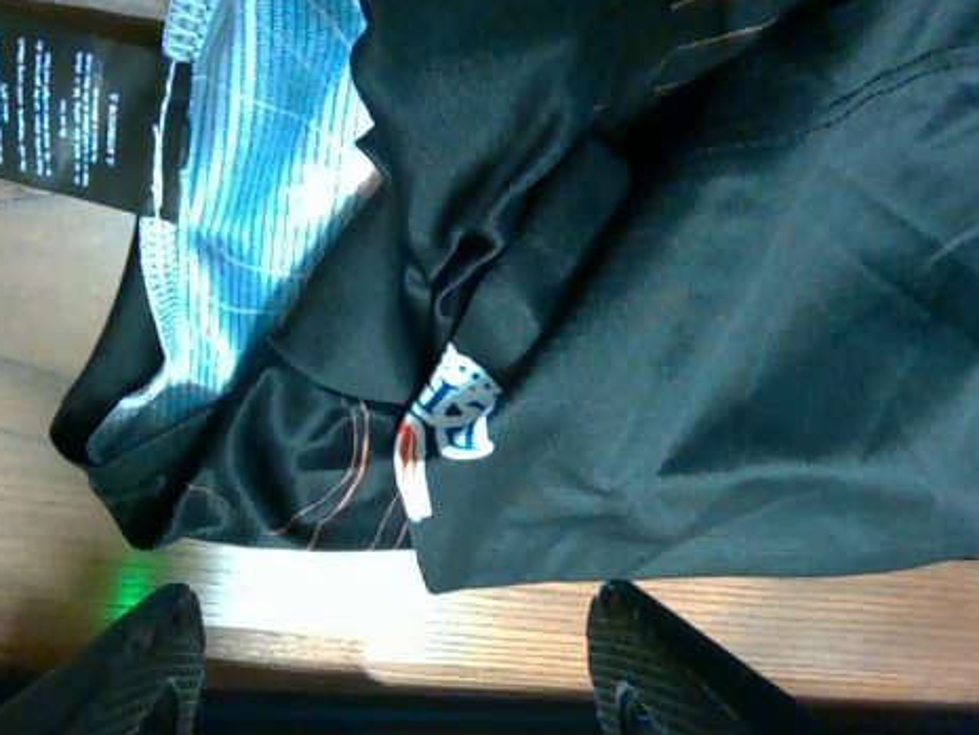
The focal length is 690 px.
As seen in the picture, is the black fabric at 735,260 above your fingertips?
Yes.
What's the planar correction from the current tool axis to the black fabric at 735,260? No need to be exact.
I'd say 7 cm to the right and 3 cm up.
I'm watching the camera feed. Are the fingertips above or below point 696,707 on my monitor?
The fingertips appear above point 696,707 in the image.
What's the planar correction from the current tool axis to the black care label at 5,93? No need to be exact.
I'd say 7 cm to the left and 6 cm up.
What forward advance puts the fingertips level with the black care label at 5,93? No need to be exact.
Approximately 6 cm.
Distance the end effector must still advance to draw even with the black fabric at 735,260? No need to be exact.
Approximately 6 cm.
